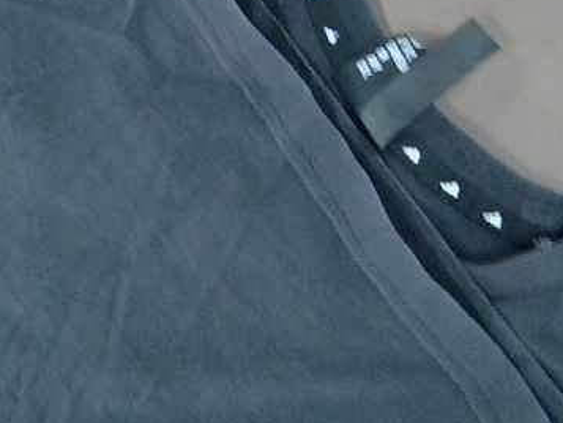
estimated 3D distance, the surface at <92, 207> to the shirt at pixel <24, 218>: 0.032 m
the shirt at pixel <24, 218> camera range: 0.308 m
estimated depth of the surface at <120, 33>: 0.302 m
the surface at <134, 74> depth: 0.301 m
